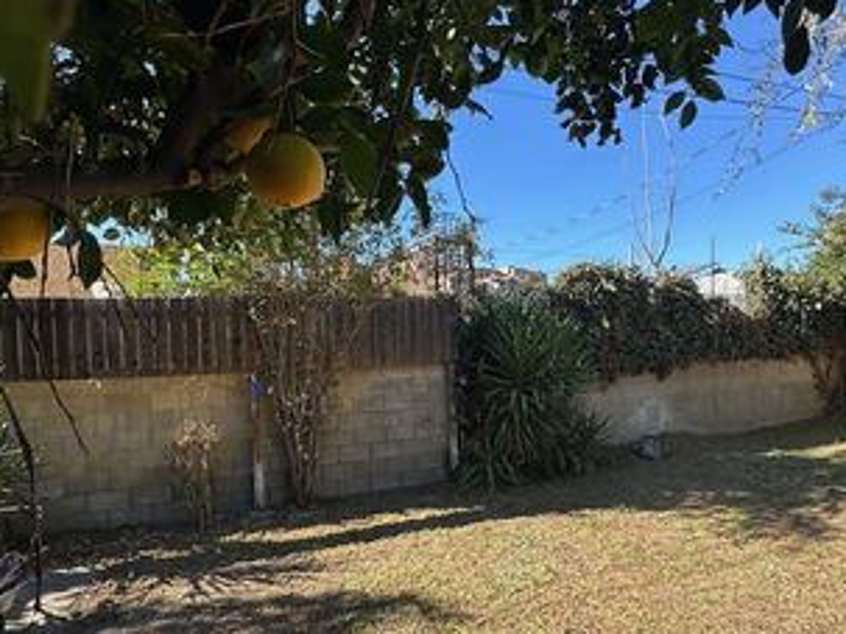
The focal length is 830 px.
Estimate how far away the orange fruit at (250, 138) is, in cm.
87.4
